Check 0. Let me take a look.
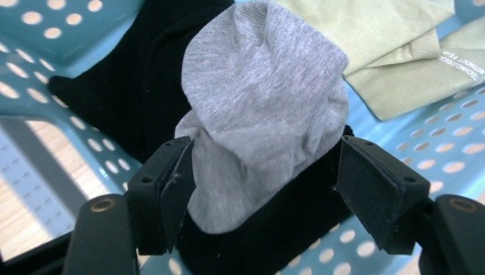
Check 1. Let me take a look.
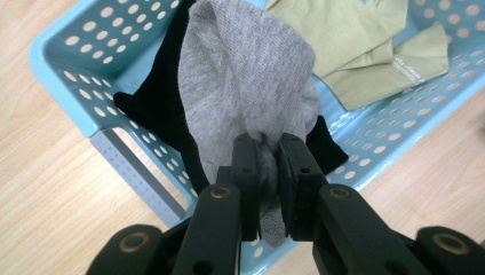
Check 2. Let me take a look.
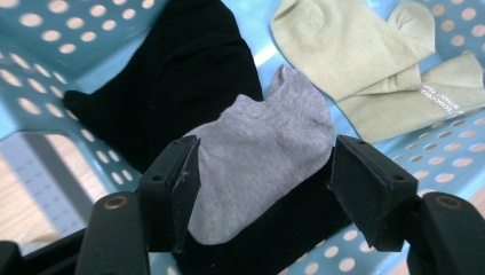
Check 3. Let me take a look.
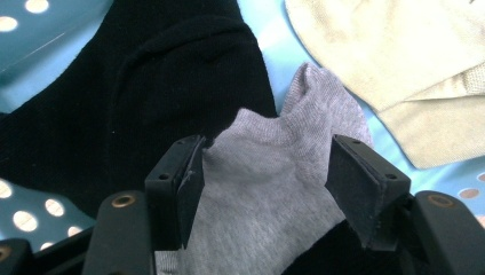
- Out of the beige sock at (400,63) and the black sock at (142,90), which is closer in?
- The black sock
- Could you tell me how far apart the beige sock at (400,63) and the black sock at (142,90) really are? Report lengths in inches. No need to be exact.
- 5 in
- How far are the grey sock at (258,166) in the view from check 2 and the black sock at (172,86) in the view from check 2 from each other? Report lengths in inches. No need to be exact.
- 3 in
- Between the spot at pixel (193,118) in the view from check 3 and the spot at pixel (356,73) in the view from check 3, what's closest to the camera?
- The spot at pixel (193,118) in the view from check 3
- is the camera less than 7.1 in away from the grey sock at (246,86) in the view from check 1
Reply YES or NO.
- YES
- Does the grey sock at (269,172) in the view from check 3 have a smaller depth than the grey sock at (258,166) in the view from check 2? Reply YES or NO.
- YES
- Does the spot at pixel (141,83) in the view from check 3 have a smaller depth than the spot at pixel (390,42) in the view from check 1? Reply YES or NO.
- YES
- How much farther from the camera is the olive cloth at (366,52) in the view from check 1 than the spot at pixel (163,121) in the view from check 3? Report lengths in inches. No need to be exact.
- 5 in
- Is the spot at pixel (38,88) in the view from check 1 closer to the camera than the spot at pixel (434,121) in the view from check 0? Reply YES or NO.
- NO
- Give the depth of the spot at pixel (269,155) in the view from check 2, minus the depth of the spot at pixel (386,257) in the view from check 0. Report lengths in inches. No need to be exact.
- 3 in
